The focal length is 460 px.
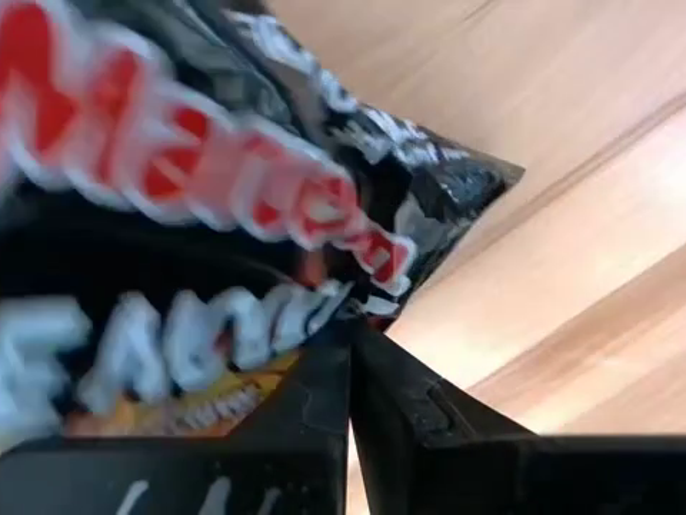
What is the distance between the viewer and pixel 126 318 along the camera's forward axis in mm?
79

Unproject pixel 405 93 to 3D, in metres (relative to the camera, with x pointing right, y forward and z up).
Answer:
(0.013, 0.100, 0.035)

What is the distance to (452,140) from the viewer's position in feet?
0.354

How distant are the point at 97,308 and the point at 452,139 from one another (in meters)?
0.083

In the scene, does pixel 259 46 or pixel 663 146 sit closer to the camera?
pixel 259 46

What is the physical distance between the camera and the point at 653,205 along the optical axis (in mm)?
135

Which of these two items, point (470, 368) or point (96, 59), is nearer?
point (96, 59)

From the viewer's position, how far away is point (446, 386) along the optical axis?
0.233ft

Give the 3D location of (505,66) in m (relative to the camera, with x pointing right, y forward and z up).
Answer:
(0.035, 0.104, 0.041)

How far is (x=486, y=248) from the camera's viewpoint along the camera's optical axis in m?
0.126

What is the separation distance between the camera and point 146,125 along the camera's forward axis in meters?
0.073

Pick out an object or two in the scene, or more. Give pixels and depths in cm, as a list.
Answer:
- dark brown Maruchan noodle packet (127, 215): 7.5 cm

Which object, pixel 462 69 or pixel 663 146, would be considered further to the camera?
pixel 663 146

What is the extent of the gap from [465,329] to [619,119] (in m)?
0.066

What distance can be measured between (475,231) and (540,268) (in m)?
0.027

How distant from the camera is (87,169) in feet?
0.231

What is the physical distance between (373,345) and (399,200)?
0.033 metres

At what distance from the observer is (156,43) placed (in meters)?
0.071
